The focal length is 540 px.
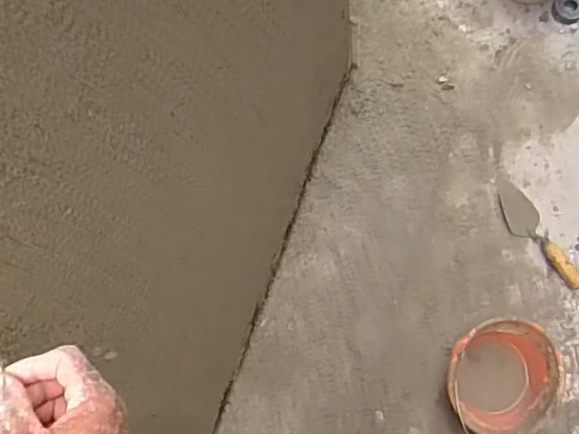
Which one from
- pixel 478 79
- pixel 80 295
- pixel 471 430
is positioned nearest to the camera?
pixel 80 295

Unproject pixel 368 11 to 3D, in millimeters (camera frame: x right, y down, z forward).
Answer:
(235, -611, 1584)

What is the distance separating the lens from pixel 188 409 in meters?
1.105

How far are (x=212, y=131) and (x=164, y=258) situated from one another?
0.169 metres

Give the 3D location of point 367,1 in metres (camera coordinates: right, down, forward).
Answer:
(0.233, -0.644, 1.592)

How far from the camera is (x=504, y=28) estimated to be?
1513 millimetres

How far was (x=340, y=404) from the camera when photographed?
49.04 inches

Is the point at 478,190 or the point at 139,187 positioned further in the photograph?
the point at 478,190

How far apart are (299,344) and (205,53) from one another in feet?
2.757

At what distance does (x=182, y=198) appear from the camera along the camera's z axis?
0.654 metres

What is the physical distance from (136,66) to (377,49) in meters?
1.184

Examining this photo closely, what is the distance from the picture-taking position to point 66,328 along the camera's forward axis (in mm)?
499

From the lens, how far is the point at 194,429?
1.123m

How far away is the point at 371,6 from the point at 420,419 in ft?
3.795

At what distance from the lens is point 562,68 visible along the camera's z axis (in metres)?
1.445

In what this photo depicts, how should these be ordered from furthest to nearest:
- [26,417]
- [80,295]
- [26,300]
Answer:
[80,295], [26,300], [26,417]

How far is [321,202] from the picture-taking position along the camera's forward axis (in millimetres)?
1391

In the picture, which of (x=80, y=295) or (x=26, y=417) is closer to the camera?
(x=26, y=417)

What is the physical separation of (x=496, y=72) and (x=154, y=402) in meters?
1.207

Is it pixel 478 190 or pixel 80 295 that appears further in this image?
pixel 478 190

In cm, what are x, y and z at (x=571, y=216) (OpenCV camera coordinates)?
(72.2, -0.2, 133.1)

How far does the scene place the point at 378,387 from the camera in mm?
1257

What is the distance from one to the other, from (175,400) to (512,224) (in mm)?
903
